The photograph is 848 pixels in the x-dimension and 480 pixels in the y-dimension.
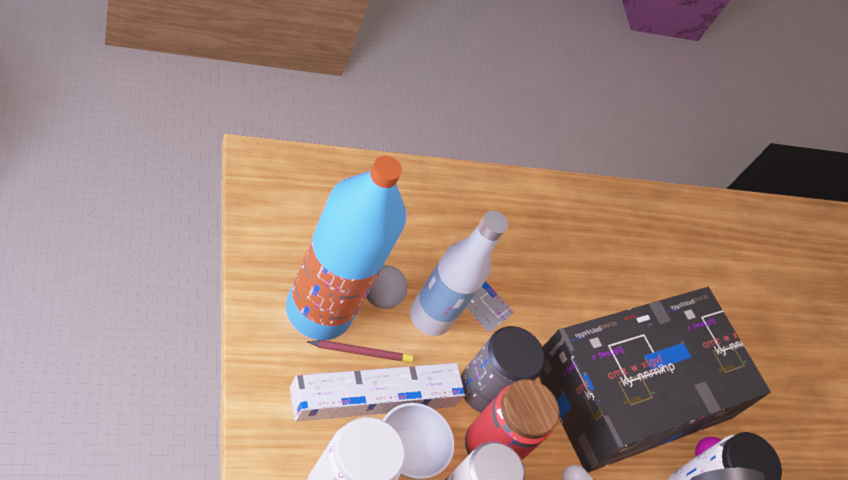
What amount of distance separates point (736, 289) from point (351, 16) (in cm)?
138.0

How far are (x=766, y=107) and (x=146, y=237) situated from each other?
2047 mm

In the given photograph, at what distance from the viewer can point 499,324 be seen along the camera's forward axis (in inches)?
52.28

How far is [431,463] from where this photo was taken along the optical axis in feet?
3.88

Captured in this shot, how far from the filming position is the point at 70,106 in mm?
2395

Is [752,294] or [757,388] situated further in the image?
[752,294]

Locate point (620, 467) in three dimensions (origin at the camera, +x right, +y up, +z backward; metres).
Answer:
(0.253, -0.293, -1.271)

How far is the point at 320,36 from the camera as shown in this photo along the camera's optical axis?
101.36 inches

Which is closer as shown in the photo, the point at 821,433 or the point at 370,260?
the point at 370,260

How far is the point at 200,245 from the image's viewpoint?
2305mm

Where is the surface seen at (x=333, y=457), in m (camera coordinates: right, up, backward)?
(-0.094, -0.226, -1.026)

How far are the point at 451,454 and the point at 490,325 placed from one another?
8.53 inches

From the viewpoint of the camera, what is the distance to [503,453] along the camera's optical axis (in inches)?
42.94

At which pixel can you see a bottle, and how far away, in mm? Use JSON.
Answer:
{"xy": [457, 277], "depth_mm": 1173}

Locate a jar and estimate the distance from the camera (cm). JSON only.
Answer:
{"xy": [516, 418], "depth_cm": 111.0}

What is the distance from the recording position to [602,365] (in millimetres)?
1232

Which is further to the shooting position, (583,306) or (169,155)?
(169,155)

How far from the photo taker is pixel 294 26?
99.76 inches

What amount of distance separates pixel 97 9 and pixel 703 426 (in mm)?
1954
